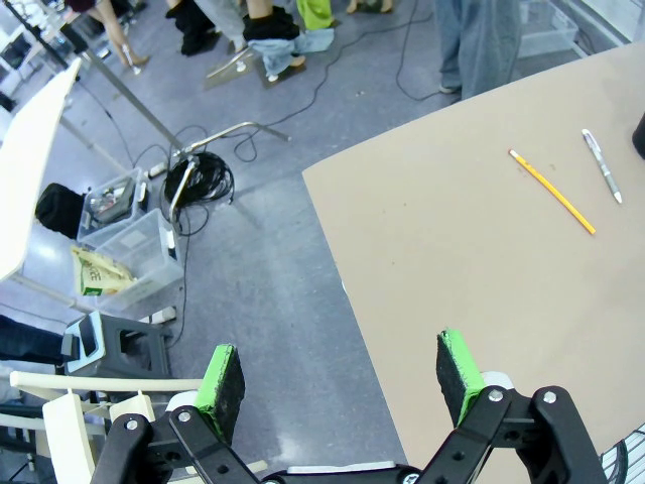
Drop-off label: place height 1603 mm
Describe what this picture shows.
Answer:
A black gripper with green-backed pads reaches toward a tan table holding a few small items, with people's legs, cables and plastic bins on the grey floor beyond.
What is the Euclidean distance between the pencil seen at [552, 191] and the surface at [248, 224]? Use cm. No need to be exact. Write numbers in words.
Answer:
one hundred forty-six centimetres
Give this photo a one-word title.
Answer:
Workspace
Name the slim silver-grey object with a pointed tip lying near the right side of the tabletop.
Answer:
It is a pen.
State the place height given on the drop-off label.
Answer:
The place height is 1603 mm.
